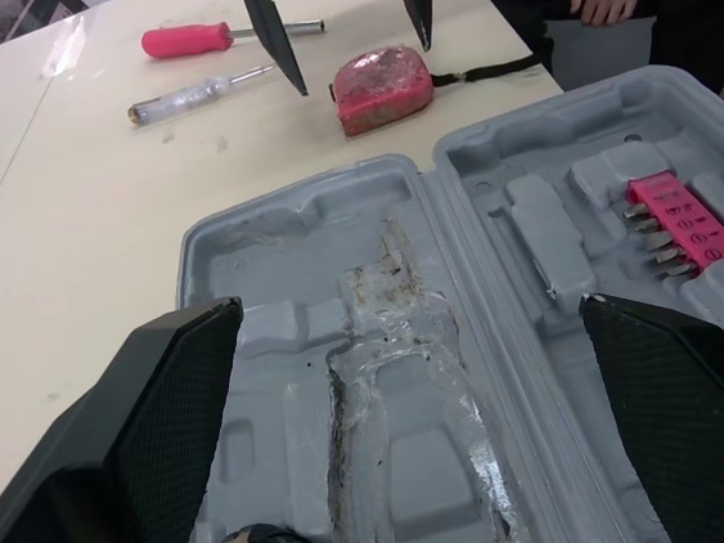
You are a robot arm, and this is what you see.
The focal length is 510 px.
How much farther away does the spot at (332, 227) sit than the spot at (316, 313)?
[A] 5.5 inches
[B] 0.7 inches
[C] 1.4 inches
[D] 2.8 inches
C
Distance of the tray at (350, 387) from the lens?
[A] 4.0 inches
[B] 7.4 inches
B
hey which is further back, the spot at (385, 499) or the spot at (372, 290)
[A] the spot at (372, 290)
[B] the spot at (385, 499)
A
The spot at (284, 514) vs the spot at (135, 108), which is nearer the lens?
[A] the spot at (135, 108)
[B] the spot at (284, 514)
B
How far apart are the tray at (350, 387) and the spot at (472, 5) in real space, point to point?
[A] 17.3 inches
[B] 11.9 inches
B
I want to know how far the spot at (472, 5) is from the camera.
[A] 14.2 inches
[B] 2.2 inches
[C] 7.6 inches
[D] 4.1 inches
A
